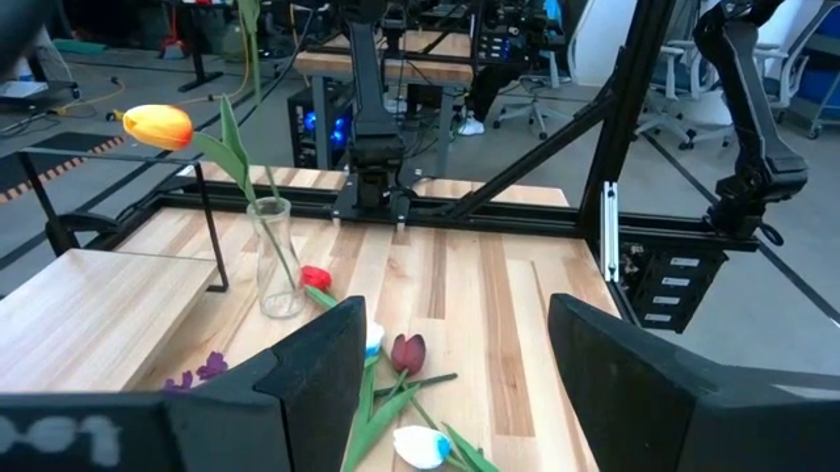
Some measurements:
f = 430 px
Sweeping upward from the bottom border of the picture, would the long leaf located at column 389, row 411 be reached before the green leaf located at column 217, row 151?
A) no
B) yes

B

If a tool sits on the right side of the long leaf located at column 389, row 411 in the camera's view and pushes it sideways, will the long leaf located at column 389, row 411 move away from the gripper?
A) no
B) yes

B

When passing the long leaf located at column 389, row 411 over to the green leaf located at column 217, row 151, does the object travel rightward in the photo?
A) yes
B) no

B

